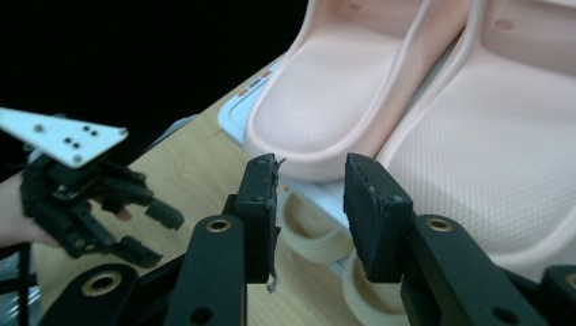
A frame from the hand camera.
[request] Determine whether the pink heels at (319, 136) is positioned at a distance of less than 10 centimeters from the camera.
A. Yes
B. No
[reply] B.
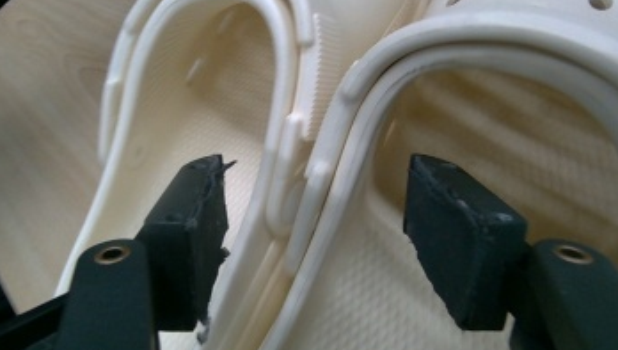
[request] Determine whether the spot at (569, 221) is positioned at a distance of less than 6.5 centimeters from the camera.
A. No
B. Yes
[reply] A.
